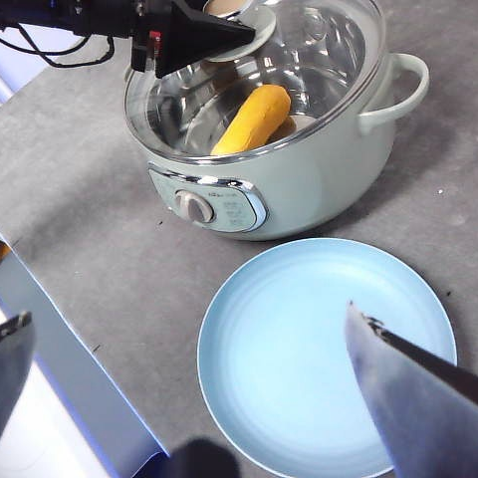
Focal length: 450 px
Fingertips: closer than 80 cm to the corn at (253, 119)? yes
